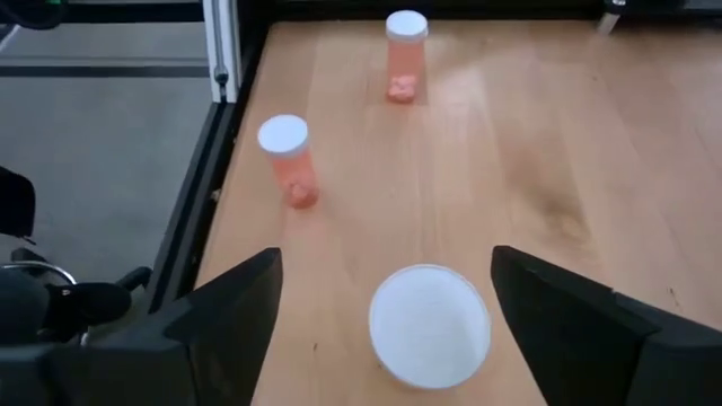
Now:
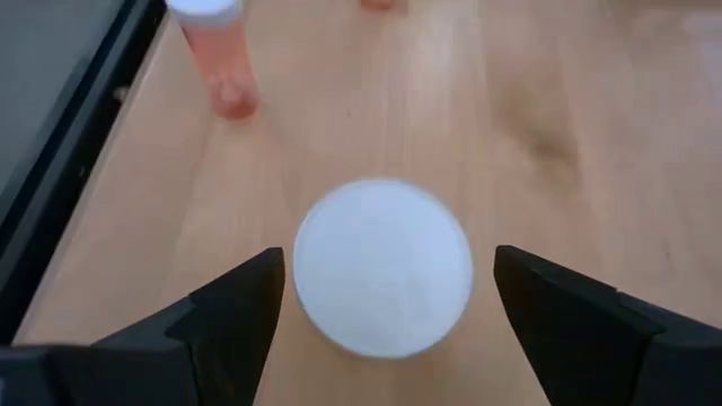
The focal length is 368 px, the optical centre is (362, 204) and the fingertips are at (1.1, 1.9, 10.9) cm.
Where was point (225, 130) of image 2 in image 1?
[294, 218]
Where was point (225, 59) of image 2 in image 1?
[296, 170]
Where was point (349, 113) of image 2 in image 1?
[389, 195]
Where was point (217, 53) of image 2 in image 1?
[291, 169]
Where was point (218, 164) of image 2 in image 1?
[293, 246]
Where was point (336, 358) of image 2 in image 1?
[400, 395]
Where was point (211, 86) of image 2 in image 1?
[284, 186]
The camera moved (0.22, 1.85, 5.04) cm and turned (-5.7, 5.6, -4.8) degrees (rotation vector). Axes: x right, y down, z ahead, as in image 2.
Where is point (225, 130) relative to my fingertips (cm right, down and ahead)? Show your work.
Same point in image 1: (294, 218)
Lens distortion: small
Without the rotation = (294, 218) rotated by (5.7, -5.6, 4.8) degrees = (256, 174)
Parallax in y = 174 - 130 = 44 px
Pixels from centre = 174 - 204 = -30 px
Depth = (focal length · move down - pixels from centre · move ahead) / parallax = (368 · 1.85 - (-30) · 5.04) / 44 = (680.8 - (-151.2)) / 44 = 832 / 44 = 18.9 cm
Right of the camera = (x - centre x) · depth / focal length = (225 - 362) · 18.9 / 368 = -7.0 cm
Down from the camera = (y - centre y) · depth / focal length = (130 - 204) · 18.9 / 368 = -3.8 cm
Offset = (right, down, depth) - fingertips = (-7.0, -3.8, 18.9) - (1.1, 1.9, 10.9) = (-8.1, -5.7, 8.0) cm
Would the fingertips close on that exact spot? no
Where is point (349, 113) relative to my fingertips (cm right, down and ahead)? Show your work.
Same point in image 1: (389, 195)
Lens distortion: small
Without the rotation = (389, 195) rotated by (5.7, -5.6, 4.8) degrees = (355, 159)
Parallax in y = 159 - 113 = 46 px
Pixels from centre = 159 - 204 = -45 px
Depth = (focal length · move down - pixels from centre · move ahead) / parallax = (368 · 1.85 - (-45) · 5.04) / 46 = (680.8 - (-226.8)) / 46 = 907.6 / 46 = 19.7 cm
Right of the camera = (x - centre x) · depth / focal length = (349 - 362) · 19.7 / 368 = -0.7 cm
Down from the camera = (y - centre y) · depth / focal length = (113 - 204) · 19.7 / 368 = -4.9 cm
Offset = (right, down, depth) - fingertips = (-0.7, -4.9, 19.7) - (1.1, 1.9, 10.9) = (-1.8, -6.8, 8.8) cm
Would the fingertips close on that exact spot? no
